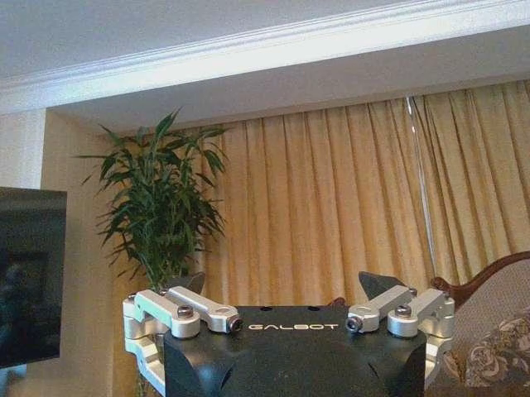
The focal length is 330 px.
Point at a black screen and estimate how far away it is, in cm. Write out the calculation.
Pixel: (29, 274)
Endpoints: (33, 189), (33, 361)
Apparent size = 361 − 189 = 172 px
Real size ≈ 93.6 cm
Depth = focal length × real size ÷ apparent size = 330 × 93.6 ÷ 172 = 179.6 cm
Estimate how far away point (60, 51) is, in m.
2.01
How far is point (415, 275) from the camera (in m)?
2.29
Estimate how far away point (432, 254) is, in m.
2.31
